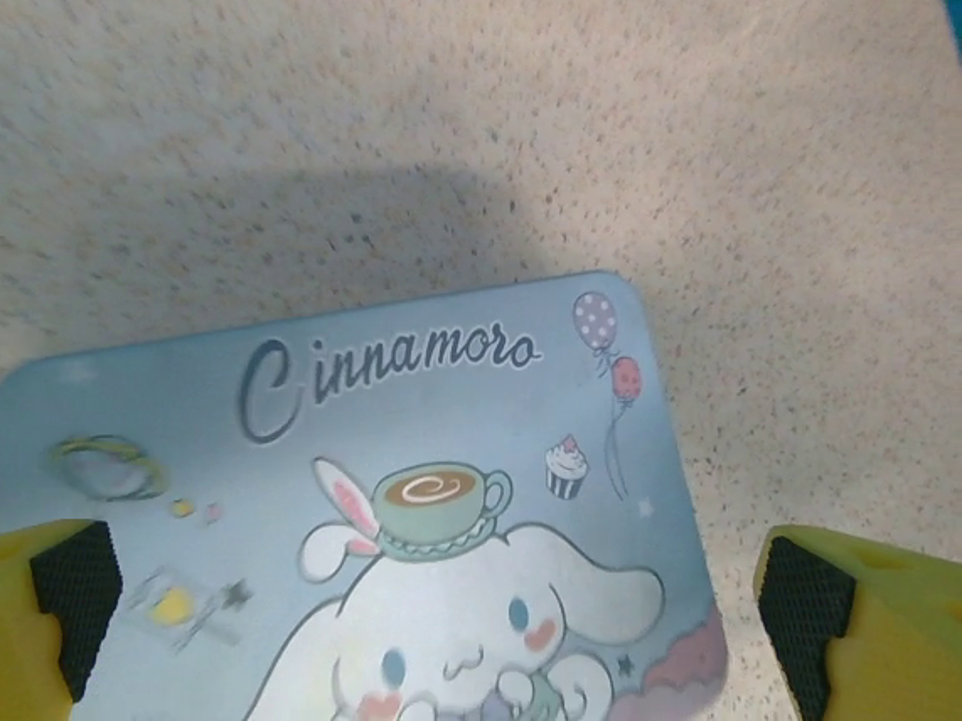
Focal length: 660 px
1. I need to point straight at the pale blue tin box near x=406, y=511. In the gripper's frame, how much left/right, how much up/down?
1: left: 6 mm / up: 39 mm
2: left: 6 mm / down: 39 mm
2
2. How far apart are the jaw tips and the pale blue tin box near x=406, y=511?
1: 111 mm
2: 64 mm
2
